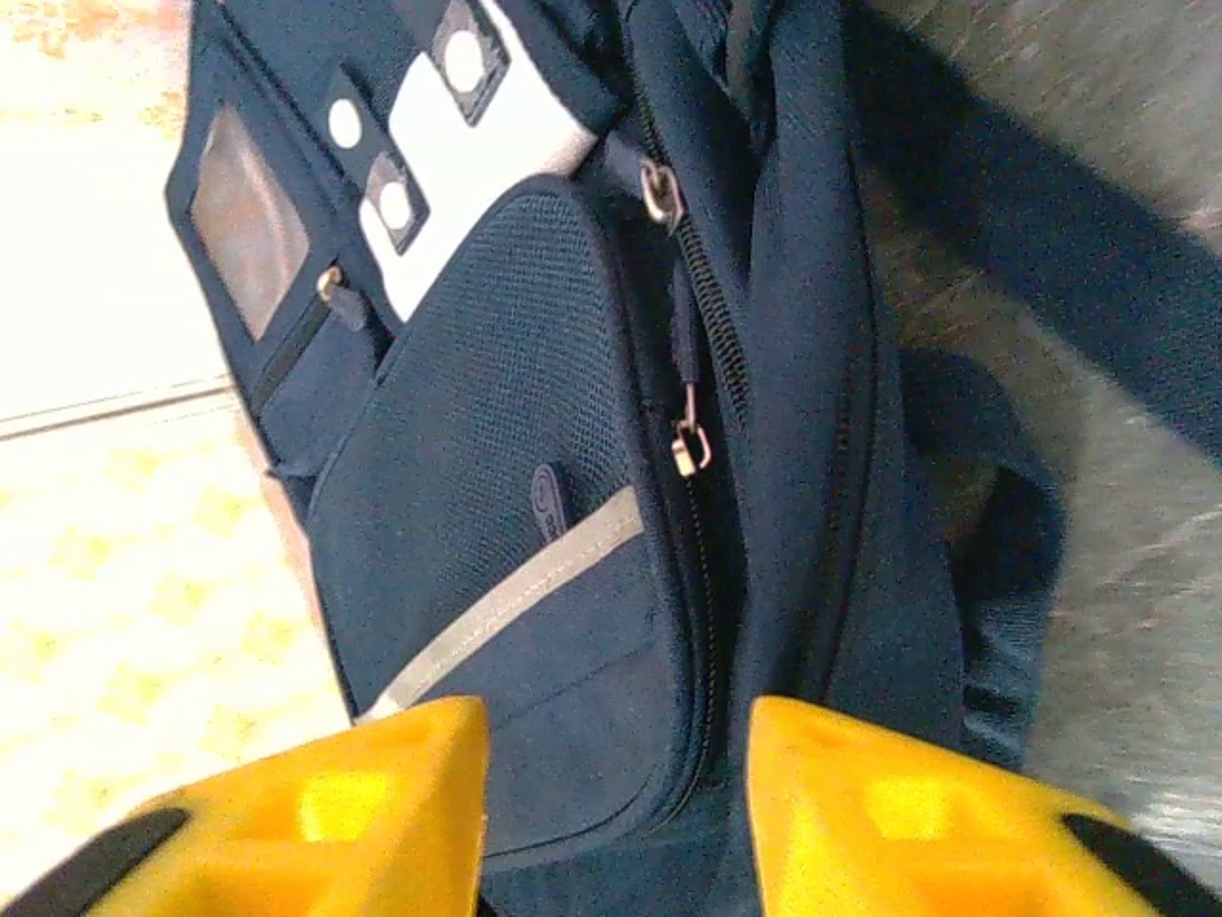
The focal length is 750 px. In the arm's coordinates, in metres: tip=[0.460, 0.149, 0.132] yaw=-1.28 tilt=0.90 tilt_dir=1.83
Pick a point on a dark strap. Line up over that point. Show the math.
Dark strap: at (957, 409)
Spot straight below the gripper: (816, 616)
Gap right in the picture ≈ -0.013 m, ignoring height (the point only appears right of the landing spot because of the viewpoint)
Gap up in the picture ≈ 0.016 m
Picture right, in the arm's axes = (cos(yaw), sin(yaw)) = (cos(-1.28), sin(-1.28)) = (0.287, -0.958)
Picture up, in the arm's axes = (-sin(yaw), cos(yaw)) = (0.958, 0.287)
Move = gap right · picture right + gap up · picture up = -0.013 · (0.287, -0.958) + 0.016 · (0.958, 0.287) = (0.012, 0.017) m
New position = tip + move = (0.460, 0.149) + (0.012, 0.017) = (0.472, 0.166) m
Distance to move = √(0.012² + 0.017²) = 0.021 m
Lined up before moving (within 0.02 m)? 0.021 ≥ 0.02, so no
